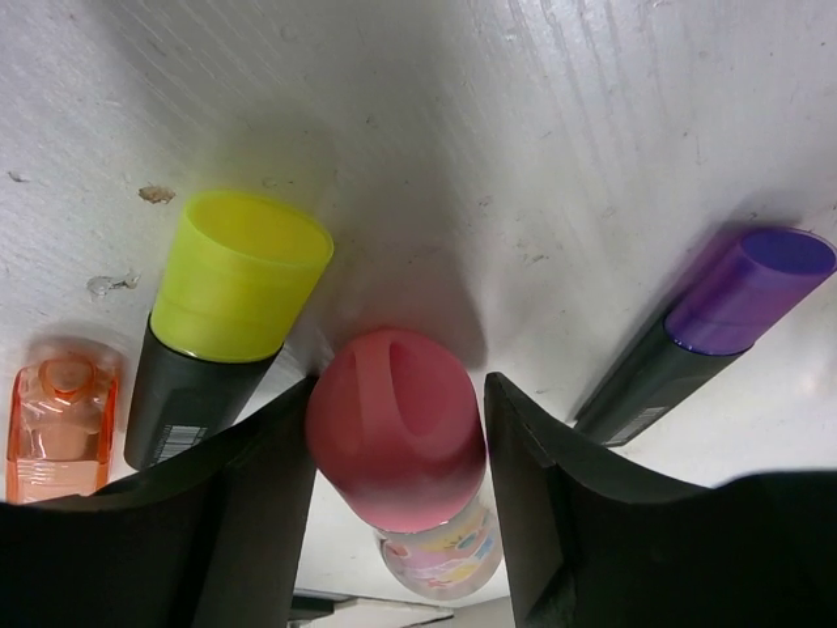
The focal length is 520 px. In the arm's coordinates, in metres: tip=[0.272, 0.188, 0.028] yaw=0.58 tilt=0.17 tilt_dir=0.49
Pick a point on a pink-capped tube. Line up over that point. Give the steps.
Pink-capped tube: at (392, 419)
Where the gripper would land: (403, 384)
Gap right in the picture ≈ -0.005 m
Gap up in the picture ≈ 0.025 m (as if seen from straight overhead; perspective puts the point's pixel below the landing spot)
Picture right, in the arm's axes = (cos(yaw), sin(yaw)) = (cos(0.58), sin(0.58)) = (0.836, 0.548)
Picture up, in the arm's axes = (-sin(yaw), cos(yaw)) = (-0.548, 0.836)
Move = gap right · picture right + gap up · picture up = -0.005 · (0.836, 0.548) + 0.025 · (-0.548, 0.836) = (-0.018, 0.018) m
Goal = tip + move = (0.272, 0.188) + (-0.018, 0.018) = (0.254, 0.206) m
Length of the move = √((-0.018)² + 0.018²) = 0.025 m
Lined up before the move (within 0.02 m)? 0.025 ≥ 0.02, so no
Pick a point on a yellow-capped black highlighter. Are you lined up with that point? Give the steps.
Yellow-capped black highlighter: at (236, 281)
Where the gripper would land: (403, 384)
Gap right in the picture ≈ -0.028 m
Gap up in the picture ≈ 0.065 m
Picture right, in the arm's axes = (cos(yaw), sin(yaw)) = (cos(0.58), sin(0.58)) = (0.836, 0.548)
Picture up, in the arm's axes = (-sin(yaw), cos(yaw)) = (-0.548, 0.836)
Move = gap right · picture right + gap up · picture up = -0.028 · (0.836, 0.548) + 0.065 · (-0.548, 0.836) = (-0.059, 0.039) m
Goal = tip + move = (0.272, 0.188) + (-0.059, 0.039) = (0.213, 0.227) m
Length of the move = √((-0.059)² + 0.039²) = 0.071 m
Lined up (within 0.02 m)? 0.071 ≥ 0.02, so no
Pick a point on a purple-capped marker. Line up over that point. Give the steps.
Purple-capped marker: at (746, 288)
Where the gripper would land: (403, 384)
Gap right in the picture ≈ 0.079 m
Gap up in the picture ≈ 0.040 m
Picture right, in the arm's axes = (cos(yaw), sin(yaw)) = (cos(0.58), sin(0.58)) = (0.836, 0.548)
Picture up, in the arm's axes = (-sin(yaw), cos(yaw)) = (-0.548, 0.836)
Move = gap right · picture right + gap up · picture up = 0.079 · (0.836, 0.548) + 0.040 · (-0.548, 0.836) = (0.044, 0.077) m
Goal = tip + move = (0.272, 0.188) + (0.044, 0.077) = (0.316, 0.265) m
Length of the move = √(0.044² + 0.077²) = 0.089 m
Lined up before the move (within 0.02 m)? 0.089 ≥ 0.02, so no
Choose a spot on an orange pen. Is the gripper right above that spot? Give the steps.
Orange pen: at (59, 412)
Where the gripper would land: (403, 384)
Gap right in the picture ≈ -0.082 m
Gap up in the picture ≈ 0.023 m (as if seen from straight overhead; perspective puts the point's pixel below the landing spot)
Picture right, in the arm's axes = (cos(yaw), sin(yaw)) = (cos(0.58), sin(0.58)) = (0.836, 0.548)
Picture up, in the arm's axes = (-sin(yaw), cos(yaw)) = (-0.548, 0.836)
Move = gap right · picture right + gap up · picture up = -0.082 · (0.836, 0.548) + 0.023 · (-0.548, 0.836) = (-0.081, -0.026) m
Goal = tip + move = (0.272, 0.188) + (-0.081, -0.026) = (0.191, 0.162) m
Length of the move = √((-0.081)² + (-0.026)²) = 0.085 m
Lined up (within 0.02 m)? 0.085 ≥ 0.02, so no
